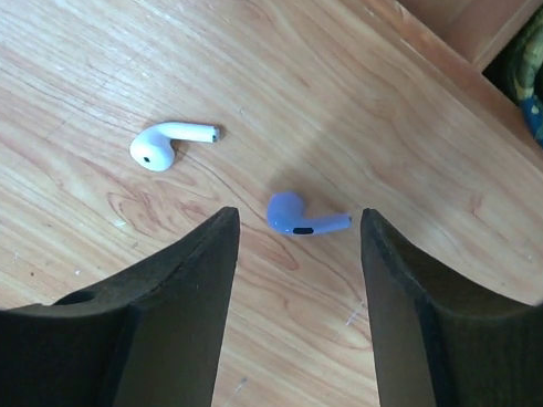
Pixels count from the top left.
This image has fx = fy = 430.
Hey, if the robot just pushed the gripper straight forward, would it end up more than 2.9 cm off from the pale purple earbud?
No.
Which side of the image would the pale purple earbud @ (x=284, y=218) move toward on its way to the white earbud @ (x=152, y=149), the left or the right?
Left.
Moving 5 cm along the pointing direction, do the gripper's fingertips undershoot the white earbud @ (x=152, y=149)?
No.
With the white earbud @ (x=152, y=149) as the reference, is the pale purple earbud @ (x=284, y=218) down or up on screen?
Down.
